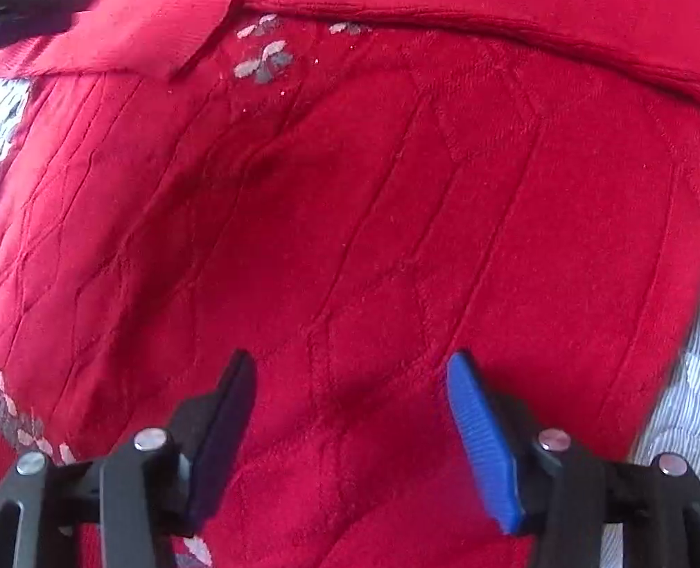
How far back from the lens is the spot at (227, 3)?
a. 20.5 centimeters b. 32.6 centimeters c. 12.9 centimeters d. 51.8 centimeters
Answer:
a
What's the depth to the spot at (566, 406)?
a. 18.7 centimeters b. 12.1 centimeters
Answer:
b
what is distance of the spot at (579, 67) to the camera
a. 30.7 centimeters b. 15.0 centimeters c. 10.5 centimeters d. 21.5 centimeters
Answer:
b
Tell me the distance from the viewpoint to the spot at (46, 463).
a. 3.9 centimeters b. 6.4 centimeters
Answer:
b
The spot at (546, 277) is how far from the camera?
a. 25.0 centimeters b. 46.5 centimeters c. 7.2 centimeters d. 13.4 centimeters
Answer:
d
What depth does the camera see the spot at (421, 226) at?
a. 43.0 centimeters b. 15.0 centimeters c. 25.4 centimeters d. 72.7 centimeters
Answer:
b
What depth does the camera see the spot at (19, 331) at?
a. 18.6 centimeters b. 28.5 centimeters c. 43.5 centimeters d. 12.2 centimeters
Answer:
a
